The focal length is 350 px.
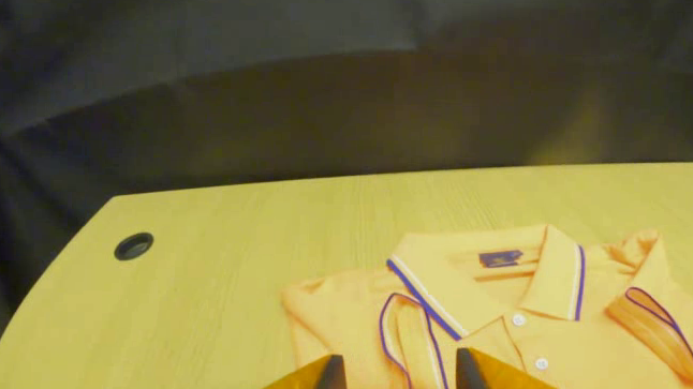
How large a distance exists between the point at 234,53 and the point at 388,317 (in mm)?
375

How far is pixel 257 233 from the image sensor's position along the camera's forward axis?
361 millimetres

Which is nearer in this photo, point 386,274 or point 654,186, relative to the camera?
point 386,274

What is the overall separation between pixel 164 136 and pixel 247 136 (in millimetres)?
136

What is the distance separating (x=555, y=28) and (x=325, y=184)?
0.379m

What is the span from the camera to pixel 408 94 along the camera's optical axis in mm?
396

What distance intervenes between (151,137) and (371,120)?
32.6 centimetres

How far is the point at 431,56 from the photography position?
14.41 inches

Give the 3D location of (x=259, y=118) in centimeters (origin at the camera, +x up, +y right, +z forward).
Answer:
(11.1, -11.5, 42.5)

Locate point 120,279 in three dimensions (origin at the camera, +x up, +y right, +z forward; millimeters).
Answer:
(-98, -249, 303)

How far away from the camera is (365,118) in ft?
1.368

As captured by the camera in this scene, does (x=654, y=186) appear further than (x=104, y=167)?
No

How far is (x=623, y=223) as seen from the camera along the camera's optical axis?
294mm

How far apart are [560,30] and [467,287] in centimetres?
37.3

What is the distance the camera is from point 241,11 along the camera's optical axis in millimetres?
348

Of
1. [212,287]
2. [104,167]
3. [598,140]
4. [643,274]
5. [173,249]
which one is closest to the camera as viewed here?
[643,274]

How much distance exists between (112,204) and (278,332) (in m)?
0.423

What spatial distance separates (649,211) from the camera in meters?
0.303

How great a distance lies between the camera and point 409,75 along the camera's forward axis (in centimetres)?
38.2

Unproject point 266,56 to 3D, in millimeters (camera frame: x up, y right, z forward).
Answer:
(189, -101, 378)

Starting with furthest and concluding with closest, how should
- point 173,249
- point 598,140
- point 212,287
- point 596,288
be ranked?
point 598,140, point 173,249, point 212,287, point 596,288

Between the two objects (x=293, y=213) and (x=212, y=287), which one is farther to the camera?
(x=293, y=213)

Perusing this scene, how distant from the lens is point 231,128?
0.435 m
